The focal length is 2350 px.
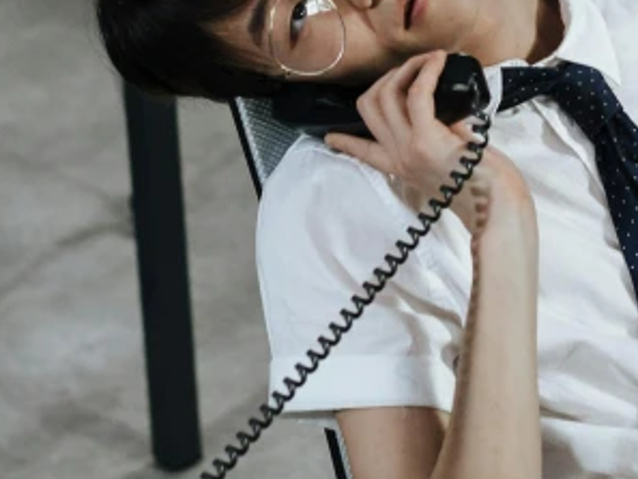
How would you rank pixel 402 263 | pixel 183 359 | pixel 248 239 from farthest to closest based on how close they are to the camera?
pixel 248 239 > pixel 183 359 > pixel 402 263

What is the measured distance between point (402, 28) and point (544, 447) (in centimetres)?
31

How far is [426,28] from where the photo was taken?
160cm

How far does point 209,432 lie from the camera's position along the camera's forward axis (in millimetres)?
2885

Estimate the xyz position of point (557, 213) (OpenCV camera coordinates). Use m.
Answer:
(0.16, -0.02, 1.61)

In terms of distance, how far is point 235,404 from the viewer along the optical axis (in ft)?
9.62

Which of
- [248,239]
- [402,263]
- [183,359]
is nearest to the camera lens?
[402,263]

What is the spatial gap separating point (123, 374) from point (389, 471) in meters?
1.51

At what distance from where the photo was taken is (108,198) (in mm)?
3358

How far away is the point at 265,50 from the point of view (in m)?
1.58

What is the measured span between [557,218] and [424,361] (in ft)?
0.51

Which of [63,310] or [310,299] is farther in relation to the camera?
[63,310]

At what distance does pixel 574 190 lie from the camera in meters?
1.61

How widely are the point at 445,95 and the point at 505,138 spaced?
13 centimetres

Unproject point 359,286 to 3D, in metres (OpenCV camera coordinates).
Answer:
(0.03, 0.03, 1.55)

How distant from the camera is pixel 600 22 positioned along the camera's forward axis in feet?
5.54

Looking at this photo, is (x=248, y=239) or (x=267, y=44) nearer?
(x=267, y=44)

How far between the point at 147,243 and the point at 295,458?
13.7 inches

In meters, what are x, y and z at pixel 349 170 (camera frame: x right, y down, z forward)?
(0.02, -0.05, 1.58)

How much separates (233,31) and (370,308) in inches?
8.2

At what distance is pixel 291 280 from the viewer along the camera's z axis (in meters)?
1.57

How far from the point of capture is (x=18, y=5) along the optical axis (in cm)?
390

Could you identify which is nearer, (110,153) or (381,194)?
(381,194)
